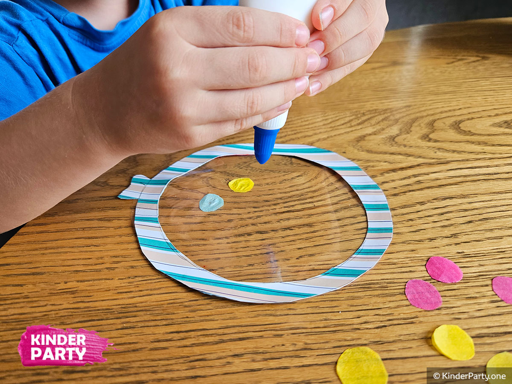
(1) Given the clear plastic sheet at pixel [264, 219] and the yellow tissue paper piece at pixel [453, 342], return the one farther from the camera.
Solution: The clear plastic sheet.
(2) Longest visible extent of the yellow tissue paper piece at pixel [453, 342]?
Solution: 2.1 cm.
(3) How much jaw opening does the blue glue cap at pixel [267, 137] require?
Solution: 1.2 cm.
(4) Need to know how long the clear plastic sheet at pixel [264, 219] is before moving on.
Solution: 11.5 cm.
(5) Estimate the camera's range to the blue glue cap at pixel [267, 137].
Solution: 31.2 cm.
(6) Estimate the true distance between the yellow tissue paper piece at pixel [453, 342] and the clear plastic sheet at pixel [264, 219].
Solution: 11.9 cm.
